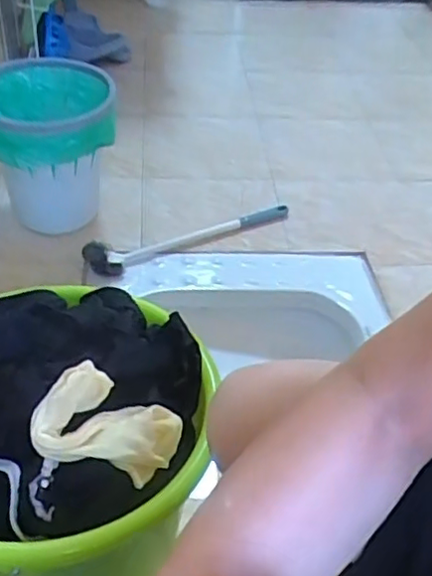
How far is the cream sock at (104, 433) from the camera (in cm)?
52.6
